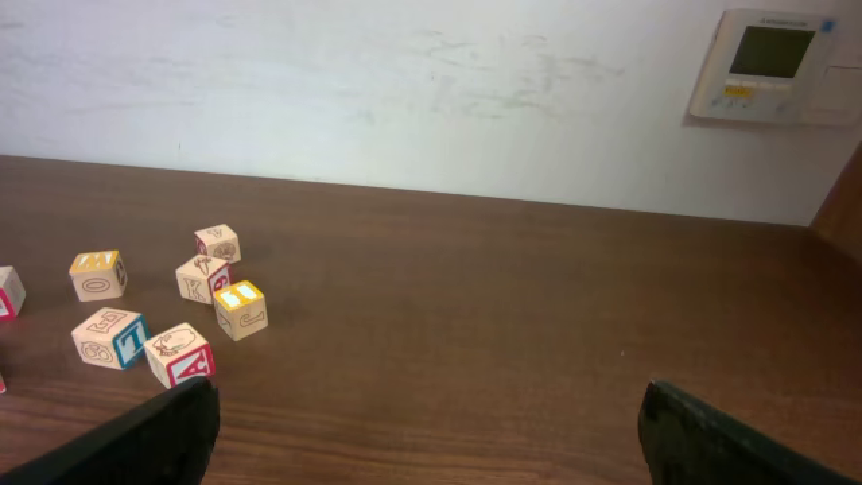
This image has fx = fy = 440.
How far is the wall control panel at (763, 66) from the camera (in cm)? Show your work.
Real size ~ 15.0 cm
Edge pixels: (706, 62), (829, 71)
Size in the image = sqrt((829 - 706)**2 + (71 - 62)**2) = 123 px
Distance from the camera = focal length * real size / size in the image = 440 * 15.0 / 123 = 53.7 cm
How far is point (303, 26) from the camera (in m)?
0.54
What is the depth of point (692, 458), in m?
0.08
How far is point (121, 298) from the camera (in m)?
0.38
